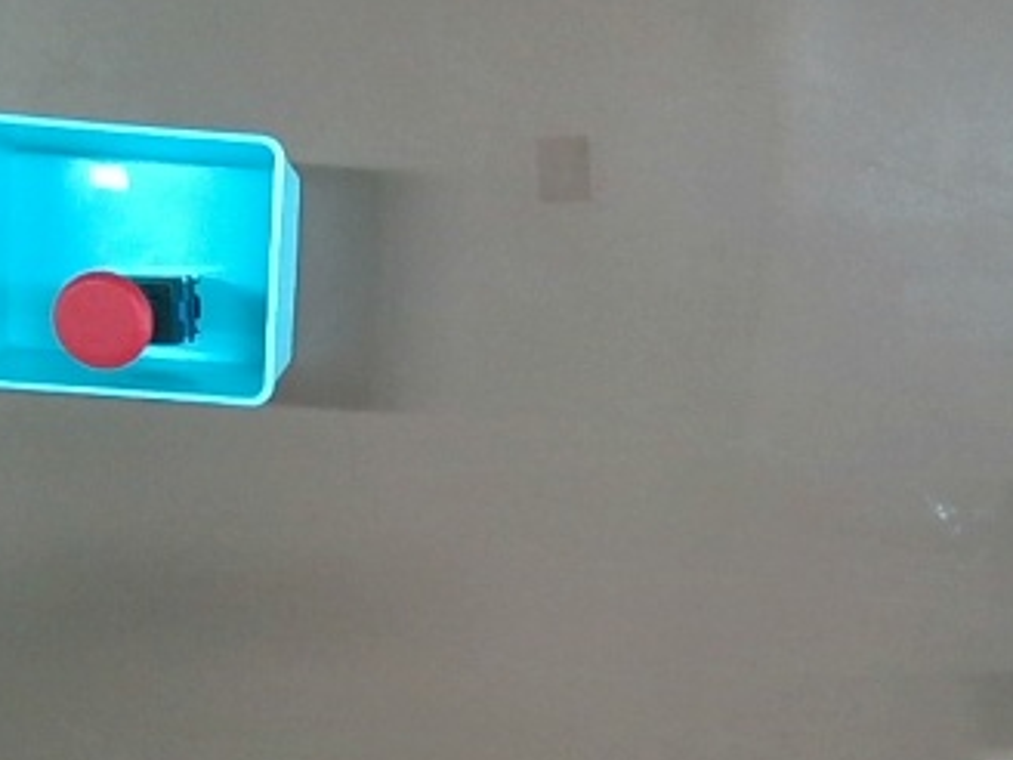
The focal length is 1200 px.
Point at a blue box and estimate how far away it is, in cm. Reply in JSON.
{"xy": [23, 202], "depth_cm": 54.2}
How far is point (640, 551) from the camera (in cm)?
58.0
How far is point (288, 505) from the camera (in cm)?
56.6
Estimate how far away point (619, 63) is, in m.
0.553
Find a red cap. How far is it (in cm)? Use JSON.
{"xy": [103, 322], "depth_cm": 47.2}
